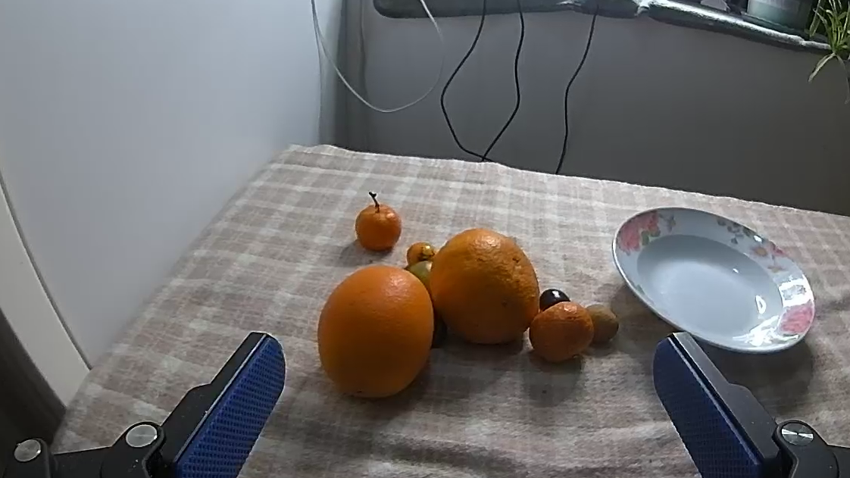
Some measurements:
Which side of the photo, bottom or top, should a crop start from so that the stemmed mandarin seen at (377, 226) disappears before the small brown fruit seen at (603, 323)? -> top
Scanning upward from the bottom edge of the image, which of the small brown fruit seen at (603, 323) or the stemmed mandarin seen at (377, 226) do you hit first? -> the small brown fruit
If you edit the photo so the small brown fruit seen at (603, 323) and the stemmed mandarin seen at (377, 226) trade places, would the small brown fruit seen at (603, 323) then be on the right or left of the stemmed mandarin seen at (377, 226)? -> left
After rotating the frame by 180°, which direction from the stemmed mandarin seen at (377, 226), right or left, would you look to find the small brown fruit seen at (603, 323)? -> left
